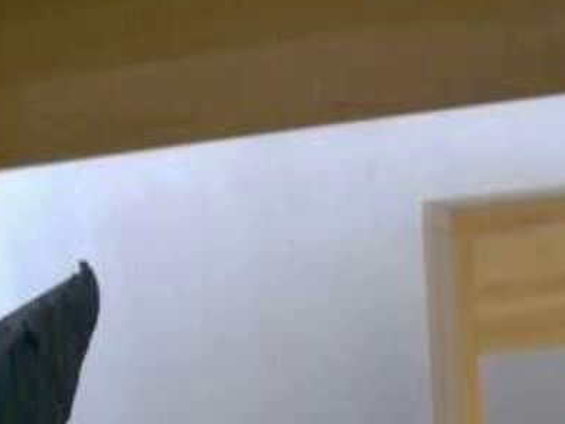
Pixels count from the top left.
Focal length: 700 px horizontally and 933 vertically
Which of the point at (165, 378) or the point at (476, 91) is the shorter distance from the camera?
the point at (476, 91)
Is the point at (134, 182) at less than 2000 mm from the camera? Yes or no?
yes
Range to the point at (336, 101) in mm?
795 mm
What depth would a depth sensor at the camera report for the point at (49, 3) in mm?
829 mm
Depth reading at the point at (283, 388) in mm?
1121 mm
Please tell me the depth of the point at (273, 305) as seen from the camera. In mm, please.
1121 mm
